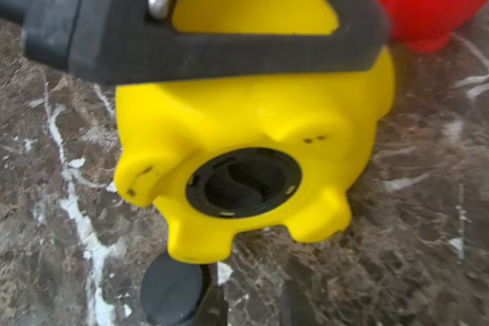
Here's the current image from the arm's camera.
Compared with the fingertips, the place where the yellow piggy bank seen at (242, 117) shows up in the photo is higher.
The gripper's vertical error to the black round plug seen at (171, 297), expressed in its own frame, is 0.05 metres down.
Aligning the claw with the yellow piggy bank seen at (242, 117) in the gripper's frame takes 0.00 metres to the left and 0.05 metres up.
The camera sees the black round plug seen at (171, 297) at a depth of 0.15 metres.
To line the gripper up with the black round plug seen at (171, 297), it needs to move 0.04 metres to the left.
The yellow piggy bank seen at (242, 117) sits 0.10 metres from the camera.
